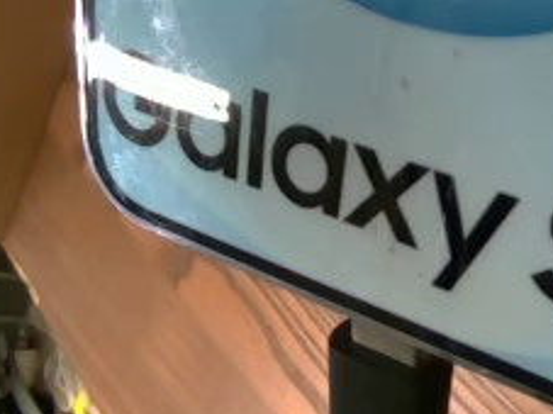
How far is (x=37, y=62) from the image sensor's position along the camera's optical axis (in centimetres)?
84.3

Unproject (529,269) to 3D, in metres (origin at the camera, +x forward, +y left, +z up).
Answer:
(0.054, -0.018, -0.004)

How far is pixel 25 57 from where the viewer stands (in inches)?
32.90

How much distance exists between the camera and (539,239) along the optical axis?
2.10 inches

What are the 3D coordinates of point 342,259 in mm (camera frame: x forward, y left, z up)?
(65, -6, -4)

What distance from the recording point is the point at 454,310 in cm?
6.0

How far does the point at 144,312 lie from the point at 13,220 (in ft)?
1.00

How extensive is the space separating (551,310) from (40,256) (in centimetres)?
81.8

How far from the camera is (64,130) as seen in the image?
2.749ft

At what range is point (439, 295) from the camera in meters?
0.06

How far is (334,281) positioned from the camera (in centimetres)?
6.6

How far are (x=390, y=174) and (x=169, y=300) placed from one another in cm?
58.4

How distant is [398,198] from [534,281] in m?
0.01

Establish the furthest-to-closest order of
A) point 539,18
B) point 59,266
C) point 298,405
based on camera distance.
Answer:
point 59,266 > point 298,405 > point 539,18

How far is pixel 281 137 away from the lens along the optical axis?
0.06 meters

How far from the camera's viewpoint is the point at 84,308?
29.15 inches

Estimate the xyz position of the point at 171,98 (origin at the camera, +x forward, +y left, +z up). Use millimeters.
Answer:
(70, 9, 9)

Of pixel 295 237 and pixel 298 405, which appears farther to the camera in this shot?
pixel 298 405

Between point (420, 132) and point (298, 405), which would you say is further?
point (298, 405)

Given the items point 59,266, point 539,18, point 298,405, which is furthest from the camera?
point 59,266

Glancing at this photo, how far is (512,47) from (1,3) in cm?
82.1

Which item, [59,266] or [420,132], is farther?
[59,266]
